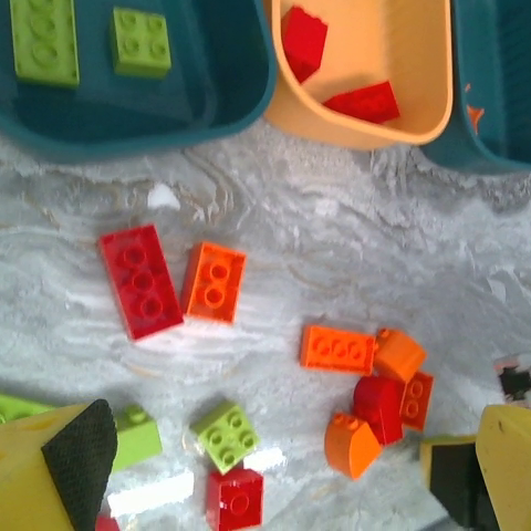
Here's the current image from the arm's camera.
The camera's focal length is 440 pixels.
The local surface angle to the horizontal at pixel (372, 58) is 3 deg.
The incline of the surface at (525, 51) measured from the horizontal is 84 deg.
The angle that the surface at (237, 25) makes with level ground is 84 deg.
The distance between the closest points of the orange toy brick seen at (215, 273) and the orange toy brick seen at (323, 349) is 63 mm.
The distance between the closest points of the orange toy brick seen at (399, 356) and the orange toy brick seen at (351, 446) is 43 mm.
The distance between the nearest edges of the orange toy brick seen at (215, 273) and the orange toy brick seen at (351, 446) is 119 mm.
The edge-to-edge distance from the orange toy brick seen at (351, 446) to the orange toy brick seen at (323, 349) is 30 mm.
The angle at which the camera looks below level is 62 deg.
